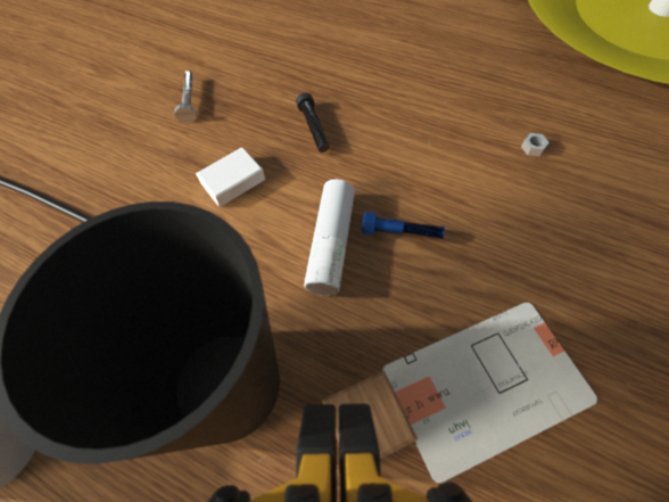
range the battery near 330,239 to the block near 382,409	9 cm
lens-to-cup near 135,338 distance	17 cm
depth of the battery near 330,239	22 cm
